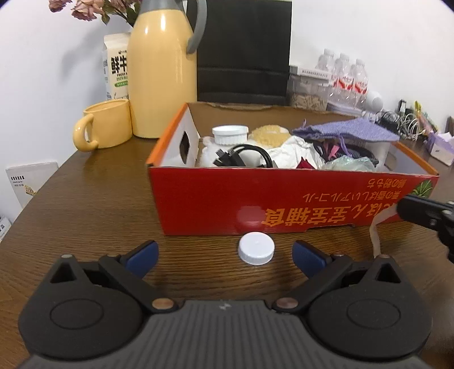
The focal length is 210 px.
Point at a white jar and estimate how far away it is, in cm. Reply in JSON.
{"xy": [230, 134], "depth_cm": 22.6}
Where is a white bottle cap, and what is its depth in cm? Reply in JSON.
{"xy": [256, 252], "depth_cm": 16.0}
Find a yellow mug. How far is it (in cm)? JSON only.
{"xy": [104, 125], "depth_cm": 32.7}
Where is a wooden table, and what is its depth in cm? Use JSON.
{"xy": [93, 204], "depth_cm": 21.8}
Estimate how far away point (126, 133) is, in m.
0.37
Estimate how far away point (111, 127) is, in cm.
33.6
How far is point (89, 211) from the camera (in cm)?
20.6
